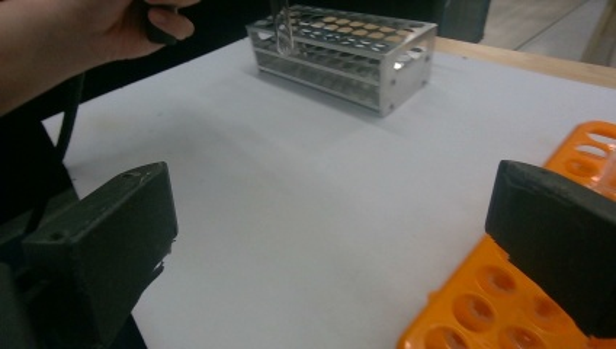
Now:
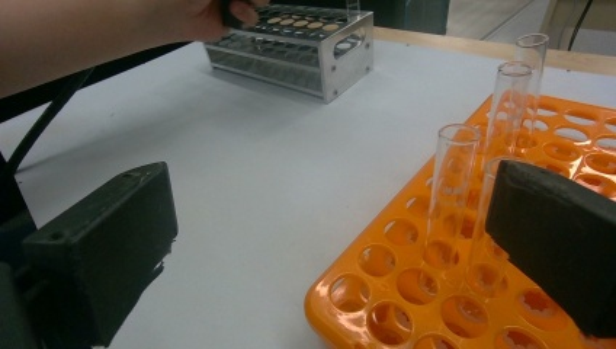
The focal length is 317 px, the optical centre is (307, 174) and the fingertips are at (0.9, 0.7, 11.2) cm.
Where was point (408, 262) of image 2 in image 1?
[509, 319]
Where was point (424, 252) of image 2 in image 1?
[526, 309]
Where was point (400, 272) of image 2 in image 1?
[501, 330]
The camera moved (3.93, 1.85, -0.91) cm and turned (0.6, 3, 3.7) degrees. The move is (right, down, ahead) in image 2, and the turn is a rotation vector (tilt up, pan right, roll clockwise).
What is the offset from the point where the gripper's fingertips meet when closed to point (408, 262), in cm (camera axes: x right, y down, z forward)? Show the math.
In image 1: (509, 319)
Lens distortion: small
With the camera's turn undone = (509, 319) rotated by (-0.6, -3, -3.7) degrees = (496, 306)
Parallax in x = 496 - 408 = 88 px
Pixels from centre = 496 - 307 = 189 px
Depth = (focal length × move right - pixels from centre × move ahead) / parallax = (317 × 3.93 - 189 × (-0.91)) / 88 = (1245.81 - (-171.99)) / 88 = 1417.8 / 88 = 16.1 cm
Right of the camera = (x - centre x) × depth / focal length = (408 - 307) × 16.1 / 317 = 5.1 cm
Down from the camera = (y - centre y) × depth / focal length = (262 - 174) × 16.1 / 317 = 4.5 cm
From the fingertips = (right, down, depth) - fingertips = (5.1, 4.5, 16.1) - (0.9, 0.7, 11.2) = (4.2, 3.8, 4.9) cm
Is that point where the fingertips would close? no
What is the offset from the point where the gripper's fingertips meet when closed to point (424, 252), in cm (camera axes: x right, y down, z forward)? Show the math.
In image 1: (526, 309)
Lens distortion: small
With the camera's turn undone = (526, 309) rotated by (-0.6, -3, -3.7) degrees = (511, 295)
Parallax in x = 511 - 424 = 87 px
Pixels from centre = 511 - 307 = 204 px
Depth = (focal length × move right - pixels from centre × move ahead) / parallax = (317 × 3.93 - 204 × (-0.91)) / 87 = (1245.81 - (-185.64)) / 87 = 1431.45 / 87 = 16.5 cm
Right of the camera = (x - centre x) × depth / focal length = (424 - 307) × 16.5 / 317 = 6.1 cm
Down from the camera = (y - centre y) × depth / focal length = (252 - 174) × 16.5 / 317 = 4.1 cm
From the fingertips = (right, down, depth) - fingertips = (6.1, 4.1, 16.5) - (0.9, 0.7, 11.2) = (5.2, 3.4, 5.3) cm
Is that point where the fingertips would close? no
